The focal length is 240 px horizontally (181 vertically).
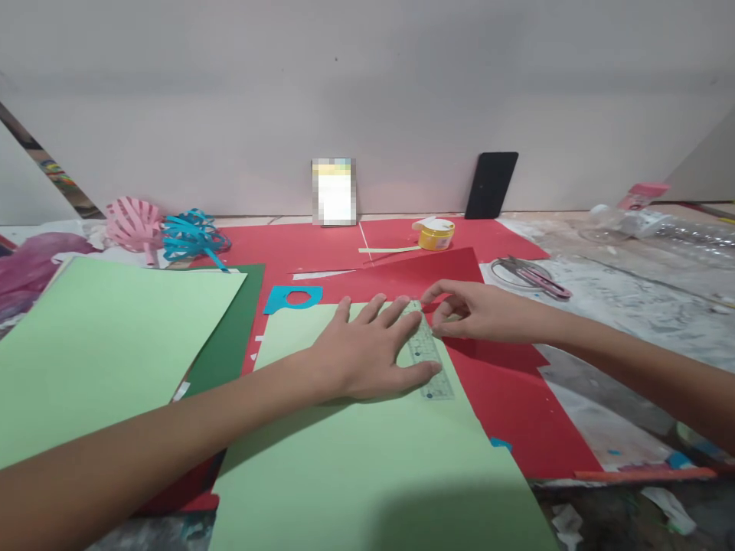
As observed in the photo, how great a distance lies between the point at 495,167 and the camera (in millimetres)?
477

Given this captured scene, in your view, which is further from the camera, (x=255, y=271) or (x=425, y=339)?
(x=255, y=271)

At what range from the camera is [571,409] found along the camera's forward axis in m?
0.22

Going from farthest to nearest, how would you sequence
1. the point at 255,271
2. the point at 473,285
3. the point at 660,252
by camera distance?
the point at 660,252, the point at 255,271, the point at 473,285

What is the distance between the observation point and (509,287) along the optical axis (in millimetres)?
354

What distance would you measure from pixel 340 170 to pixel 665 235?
60.0 centimetres

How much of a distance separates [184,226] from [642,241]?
82.5 cm

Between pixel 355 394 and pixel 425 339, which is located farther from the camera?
pixel 425 339

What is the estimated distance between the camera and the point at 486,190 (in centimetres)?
49.7

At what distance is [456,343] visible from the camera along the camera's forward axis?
272mm

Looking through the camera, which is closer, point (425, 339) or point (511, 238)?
point (425, 339)

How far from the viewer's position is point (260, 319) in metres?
0.29

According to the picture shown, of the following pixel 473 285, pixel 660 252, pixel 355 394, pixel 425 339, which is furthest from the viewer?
pixel 660 252

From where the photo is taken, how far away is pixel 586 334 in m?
0.18

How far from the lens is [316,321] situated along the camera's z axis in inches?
11.70

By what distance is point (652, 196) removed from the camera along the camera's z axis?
384 millimetres

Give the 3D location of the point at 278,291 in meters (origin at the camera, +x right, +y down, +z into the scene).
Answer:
(-0.124, 0.030, 0.332)

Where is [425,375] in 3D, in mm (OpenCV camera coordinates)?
(52, 121, 225)

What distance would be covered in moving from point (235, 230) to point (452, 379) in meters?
0.51

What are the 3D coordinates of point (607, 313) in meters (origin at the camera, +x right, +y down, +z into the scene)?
(0.302, 0.063, 0.318)

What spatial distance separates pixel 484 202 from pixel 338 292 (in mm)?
406

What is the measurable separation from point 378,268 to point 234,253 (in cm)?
26.2

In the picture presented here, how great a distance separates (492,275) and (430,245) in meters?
0.12
